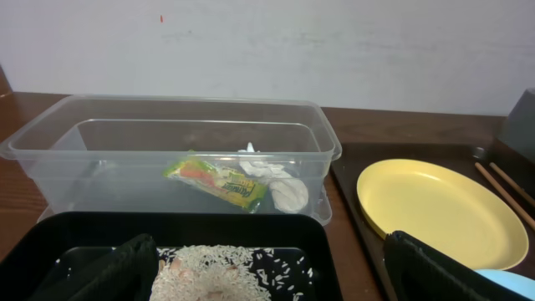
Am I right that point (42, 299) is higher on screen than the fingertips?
no
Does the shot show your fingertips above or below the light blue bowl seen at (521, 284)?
above
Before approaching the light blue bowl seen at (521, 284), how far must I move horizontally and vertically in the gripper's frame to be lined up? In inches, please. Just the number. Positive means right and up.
+8.0, -4.7
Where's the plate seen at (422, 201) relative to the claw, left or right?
right
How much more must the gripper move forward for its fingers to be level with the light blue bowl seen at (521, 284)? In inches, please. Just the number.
3.0
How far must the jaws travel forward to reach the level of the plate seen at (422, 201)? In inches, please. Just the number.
8.7
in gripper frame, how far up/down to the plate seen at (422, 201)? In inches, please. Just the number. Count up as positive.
-5.7
